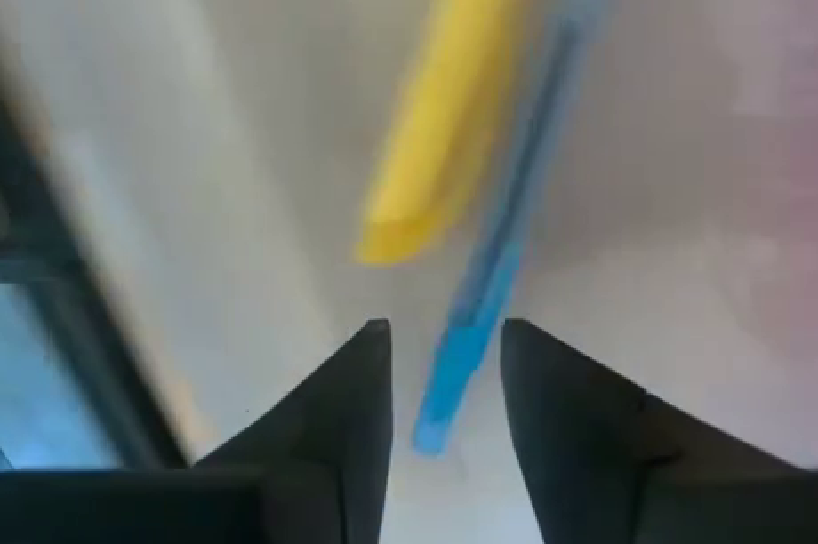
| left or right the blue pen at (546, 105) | right |
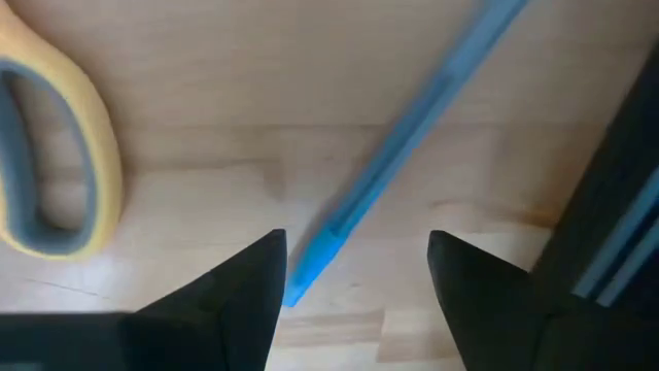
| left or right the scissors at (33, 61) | left |
